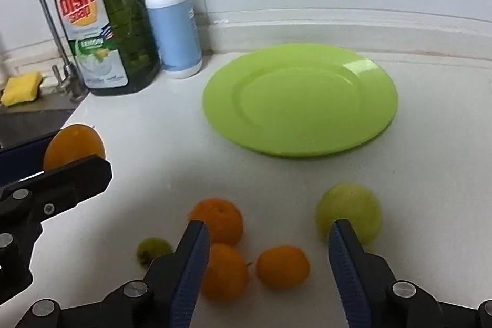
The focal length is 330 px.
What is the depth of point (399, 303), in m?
0.069
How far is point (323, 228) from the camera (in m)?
0.226
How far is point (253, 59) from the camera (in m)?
0.430
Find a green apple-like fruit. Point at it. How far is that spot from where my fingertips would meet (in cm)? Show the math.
Where the fingertips would meet: at (271, 229), depth ≈ 12.9 cm
Green apple-like fruit: at (349, 202), depth ≈ 21.6 cm
Ahead = object depth - fingertip depth = 21.6 - 12.9 = 8.7 cm
Right of the fingertips ≈ 5.5 cm
Down from the fingertips ≈ 0.6 cm
Total distance = √(ahead² + right² + down²) = √(8.7² + 5.5² + 0.6²) = 10.3 cm
